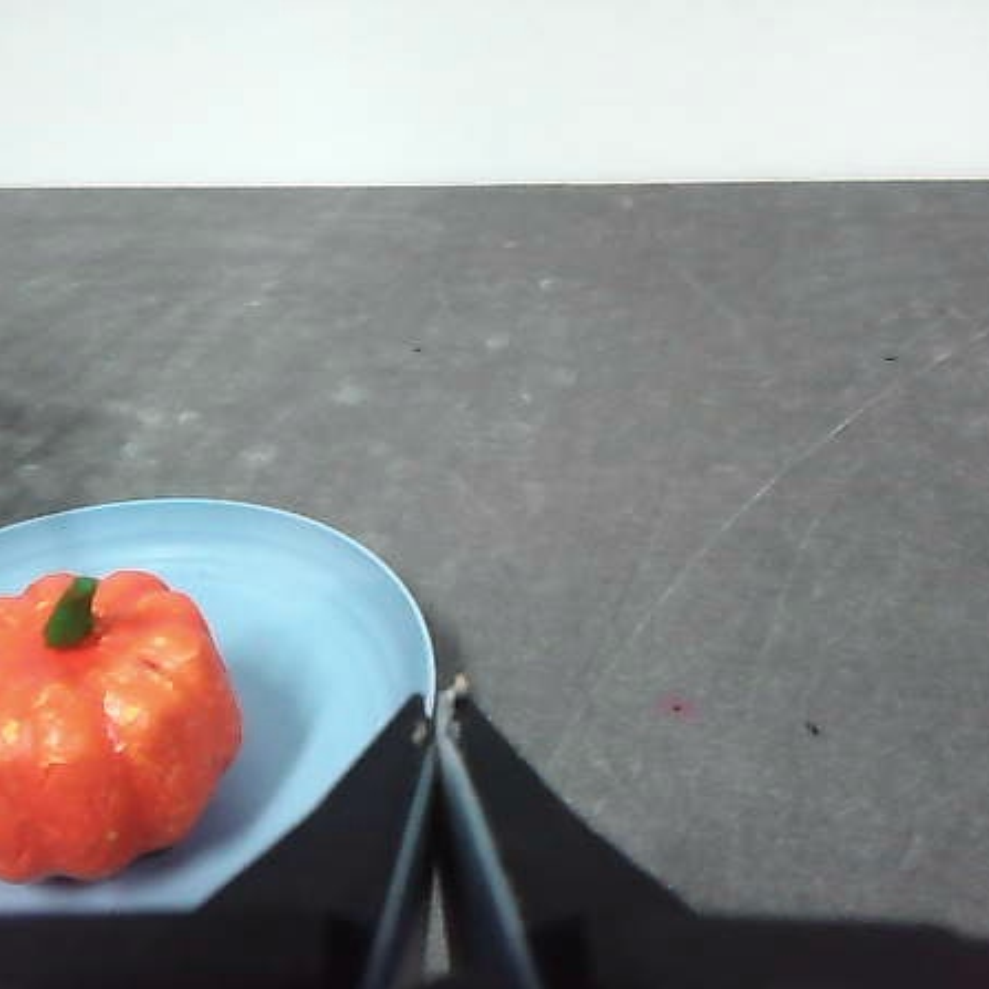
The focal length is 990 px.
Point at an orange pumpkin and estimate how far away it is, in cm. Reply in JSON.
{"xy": [74, 713], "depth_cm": 22.9}
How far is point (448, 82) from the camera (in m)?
0.715
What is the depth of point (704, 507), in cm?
37.8
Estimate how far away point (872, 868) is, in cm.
24.7
